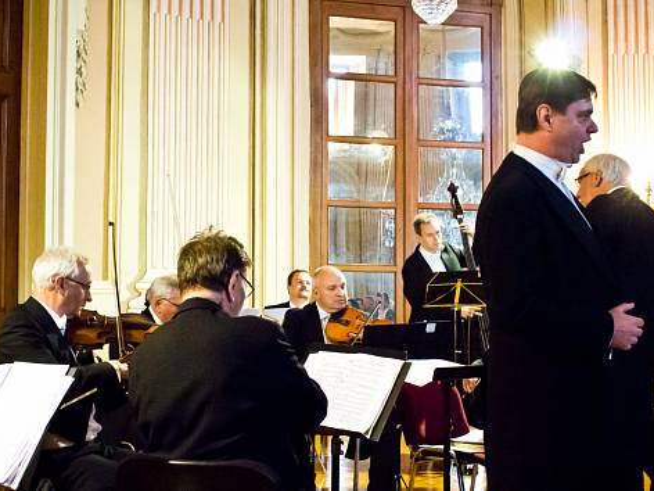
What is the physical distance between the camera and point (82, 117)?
713cm

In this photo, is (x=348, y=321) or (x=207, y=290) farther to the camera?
(x=348, y=321)

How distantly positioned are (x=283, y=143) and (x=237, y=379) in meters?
5.57

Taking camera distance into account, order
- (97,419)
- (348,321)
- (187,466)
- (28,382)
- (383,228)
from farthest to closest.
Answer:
1. (383,228)
2. (348,321)
3. (97,419)
4. (28,382)
5. (187,466)

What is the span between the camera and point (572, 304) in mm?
2517

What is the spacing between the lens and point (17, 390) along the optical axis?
10.4ft

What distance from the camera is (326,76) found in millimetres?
8375

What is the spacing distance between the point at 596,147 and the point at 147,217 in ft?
12.5

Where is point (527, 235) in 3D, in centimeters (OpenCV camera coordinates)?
(49, -3, 252)

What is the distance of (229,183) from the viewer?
7.83 meters

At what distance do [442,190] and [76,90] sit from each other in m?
3.27

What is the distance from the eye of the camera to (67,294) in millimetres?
3738

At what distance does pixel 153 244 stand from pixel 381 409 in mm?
4501

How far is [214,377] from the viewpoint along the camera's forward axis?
8.32ft

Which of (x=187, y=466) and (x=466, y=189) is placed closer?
(x=187, y=466)

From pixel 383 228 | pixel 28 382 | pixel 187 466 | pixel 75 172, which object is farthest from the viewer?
pixel 383 228

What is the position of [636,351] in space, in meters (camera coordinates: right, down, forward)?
(0.94, 0.32, 3.09)

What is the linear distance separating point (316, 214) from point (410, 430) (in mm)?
3865

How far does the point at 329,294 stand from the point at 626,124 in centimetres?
400

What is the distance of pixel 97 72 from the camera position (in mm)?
7256

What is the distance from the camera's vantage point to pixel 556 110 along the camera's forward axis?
2.65 m

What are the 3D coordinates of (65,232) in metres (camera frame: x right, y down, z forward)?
(-1.69, -0.08, 6.56)

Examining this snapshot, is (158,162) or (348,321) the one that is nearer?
(348,321)
